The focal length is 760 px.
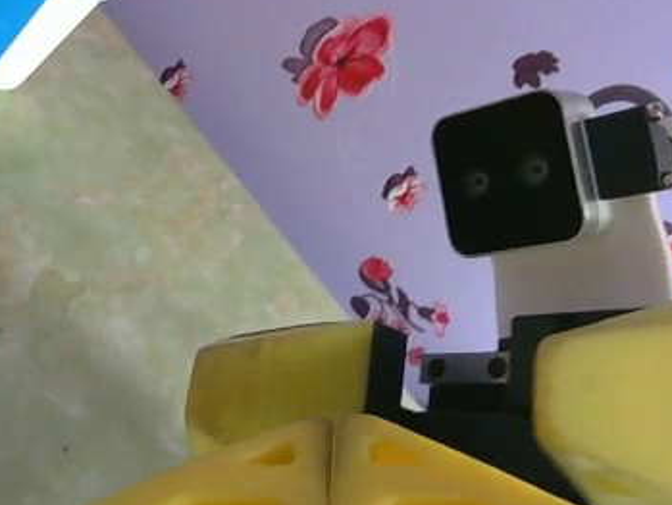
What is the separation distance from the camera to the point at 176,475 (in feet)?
0.25

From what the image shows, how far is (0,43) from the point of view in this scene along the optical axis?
47.0 centimetres

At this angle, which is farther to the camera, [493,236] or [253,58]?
[253,58]

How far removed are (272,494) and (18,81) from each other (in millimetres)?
519

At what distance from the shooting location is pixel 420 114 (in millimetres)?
713

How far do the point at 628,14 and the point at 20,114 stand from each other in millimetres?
502

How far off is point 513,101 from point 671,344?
10.9cm

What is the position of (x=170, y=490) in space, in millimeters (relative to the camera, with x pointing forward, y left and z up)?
(74, 16, -22)

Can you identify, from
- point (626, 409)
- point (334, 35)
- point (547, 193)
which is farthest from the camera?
point (334, 35)

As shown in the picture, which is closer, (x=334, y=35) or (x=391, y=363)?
(x=391, y=363)

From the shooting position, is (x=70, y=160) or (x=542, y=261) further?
(x=70, y=160)

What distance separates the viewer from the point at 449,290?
0.74m

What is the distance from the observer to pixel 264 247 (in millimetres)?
667

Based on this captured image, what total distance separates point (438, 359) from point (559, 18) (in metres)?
0.52

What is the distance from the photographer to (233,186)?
2.298 ft

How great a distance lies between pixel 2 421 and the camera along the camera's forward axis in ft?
1.21

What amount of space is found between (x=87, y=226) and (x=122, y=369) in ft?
0.36

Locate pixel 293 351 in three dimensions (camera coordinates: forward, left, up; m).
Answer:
(0.182, 0.010, -0.023)

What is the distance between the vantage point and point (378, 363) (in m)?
0.20

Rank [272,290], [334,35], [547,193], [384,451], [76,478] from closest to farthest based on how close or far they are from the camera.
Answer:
[384,451] → [547,193] → [76,478] → [272,290] → [334,35]

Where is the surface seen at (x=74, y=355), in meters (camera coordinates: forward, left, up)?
(0.428, 0.147, -0.057)

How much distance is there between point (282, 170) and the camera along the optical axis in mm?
771
